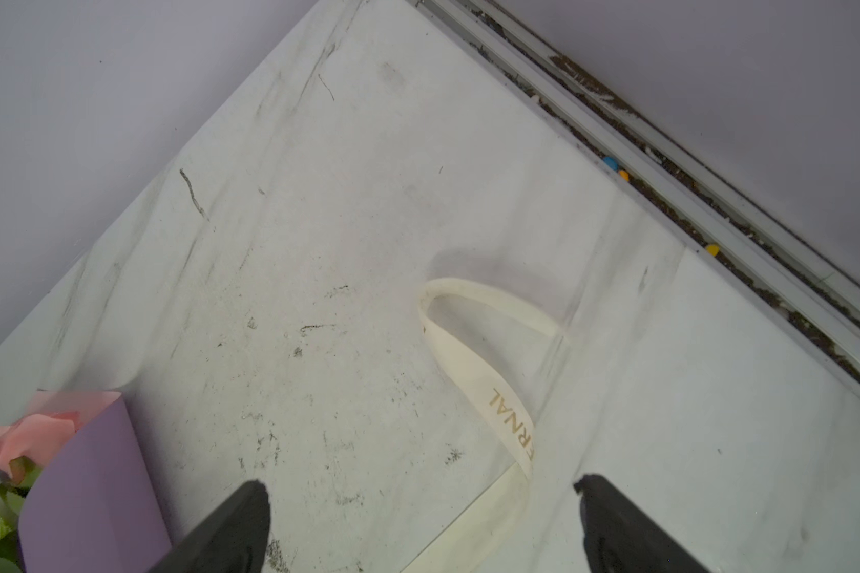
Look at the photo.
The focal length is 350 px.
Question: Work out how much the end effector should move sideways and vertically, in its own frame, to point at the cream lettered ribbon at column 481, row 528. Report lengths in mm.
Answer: It's 42 mm to the right and 132 mm down in the gripper's frame.

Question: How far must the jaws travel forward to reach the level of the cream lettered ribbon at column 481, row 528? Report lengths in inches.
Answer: Estimated 3 in.

